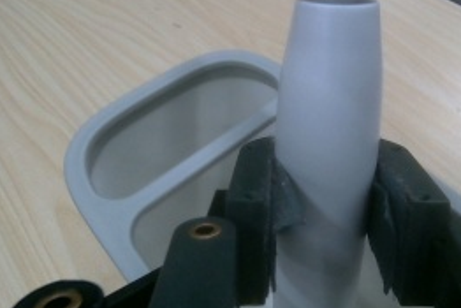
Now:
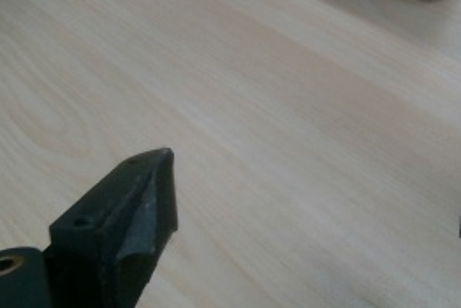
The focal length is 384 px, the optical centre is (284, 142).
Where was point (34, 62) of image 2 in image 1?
out of view
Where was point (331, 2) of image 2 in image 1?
out of view
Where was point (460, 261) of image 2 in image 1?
out of view
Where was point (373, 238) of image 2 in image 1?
out of view
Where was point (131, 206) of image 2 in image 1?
on the gripper
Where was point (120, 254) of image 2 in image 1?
on the gripper
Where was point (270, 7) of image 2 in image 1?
out of view
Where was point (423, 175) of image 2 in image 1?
out of view
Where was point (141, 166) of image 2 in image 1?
on the gripper
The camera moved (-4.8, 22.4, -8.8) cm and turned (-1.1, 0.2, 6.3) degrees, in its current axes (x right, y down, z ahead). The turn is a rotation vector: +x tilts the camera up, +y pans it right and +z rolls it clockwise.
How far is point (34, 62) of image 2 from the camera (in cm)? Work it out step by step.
Same point in image 1: out of view, so can't triangulate
Depth: about 22.9 cm
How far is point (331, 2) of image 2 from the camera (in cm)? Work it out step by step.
Same point in image 1: out of view, so can't triangulate
Depth: about 24.7 cm
